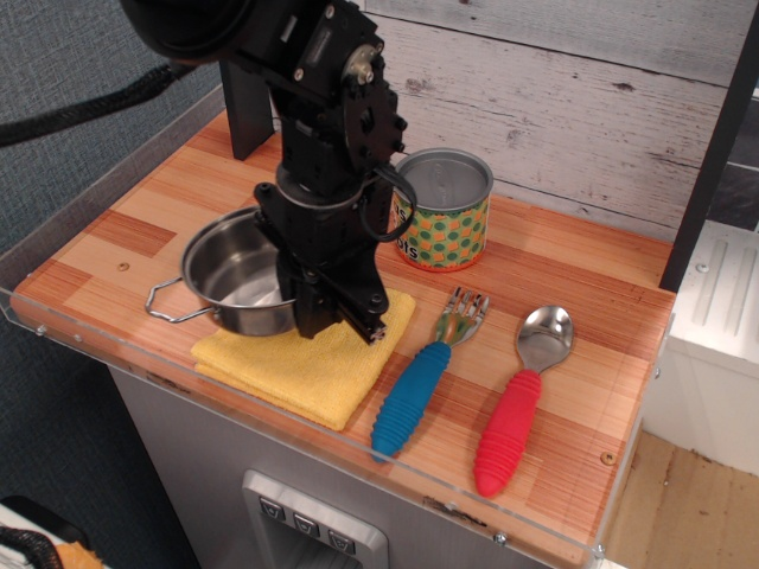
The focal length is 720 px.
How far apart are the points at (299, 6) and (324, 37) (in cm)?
1.4
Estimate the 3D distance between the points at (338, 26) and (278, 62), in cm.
2.4
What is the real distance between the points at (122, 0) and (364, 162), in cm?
13.4
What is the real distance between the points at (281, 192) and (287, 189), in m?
0.003
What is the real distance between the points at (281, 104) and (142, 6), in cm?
12.2
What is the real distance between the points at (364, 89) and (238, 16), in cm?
8.5
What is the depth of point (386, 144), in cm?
31.1
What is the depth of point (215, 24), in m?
0.192
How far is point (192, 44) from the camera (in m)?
0.196
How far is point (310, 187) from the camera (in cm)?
31.7
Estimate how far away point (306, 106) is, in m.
0.302
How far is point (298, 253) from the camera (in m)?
0.355
